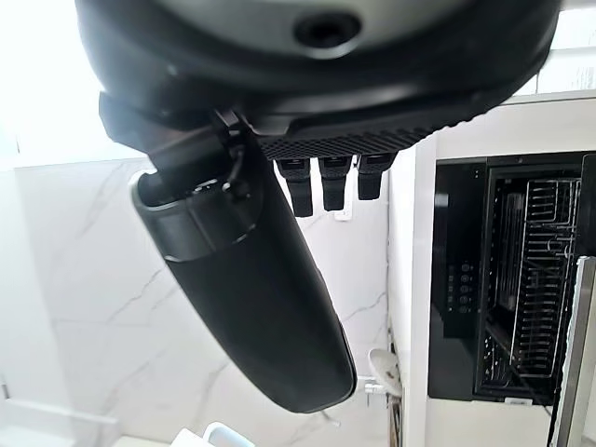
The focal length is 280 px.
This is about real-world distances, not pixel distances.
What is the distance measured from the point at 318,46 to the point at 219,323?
0.200ft

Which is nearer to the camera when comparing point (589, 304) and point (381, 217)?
point (589, 304)

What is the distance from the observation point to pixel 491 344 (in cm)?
58.3

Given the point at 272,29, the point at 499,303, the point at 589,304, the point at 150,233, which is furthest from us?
the point at 499,303

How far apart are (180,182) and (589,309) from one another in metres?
0.440

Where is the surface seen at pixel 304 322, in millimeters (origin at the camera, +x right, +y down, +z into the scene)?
(2, 23, 71)

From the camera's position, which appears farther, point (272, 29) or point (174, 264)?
point (174, 264)

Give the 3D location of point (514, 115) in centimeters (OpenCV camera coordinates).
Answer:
(38.7, -20.5, 50.2)

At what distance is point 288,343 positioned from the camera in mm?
71

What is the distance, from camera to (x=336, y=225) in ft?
3.677

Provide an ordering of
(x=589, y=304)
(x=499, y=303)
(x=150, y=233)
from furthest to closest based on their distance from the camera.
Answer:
(x=499, y=303) → (x=589, y=304) → (x=150, y=233)

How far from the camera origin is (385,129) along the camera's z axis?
6.1 centimetres

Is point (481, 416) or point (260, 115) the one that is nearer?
point (260, 115)

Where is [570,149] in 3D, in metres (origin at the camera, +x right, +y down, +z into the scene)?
(0.482, -0.142, 0.493)

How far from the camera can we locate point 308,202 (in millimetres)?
153

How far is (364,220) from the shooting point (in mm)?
1083

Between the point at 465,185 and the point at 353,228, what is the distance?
1.899ft

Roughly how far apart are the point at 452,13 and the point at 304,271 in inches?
2.21

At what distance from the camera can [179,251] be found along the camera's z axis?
62mm

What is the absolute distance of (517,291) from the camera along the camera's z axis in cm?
56.7

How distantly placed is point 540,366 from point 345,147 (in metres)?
0.775

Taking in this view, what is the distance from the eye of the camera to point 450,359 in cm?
60.5

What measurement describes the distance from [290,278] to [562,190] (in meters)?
0.665
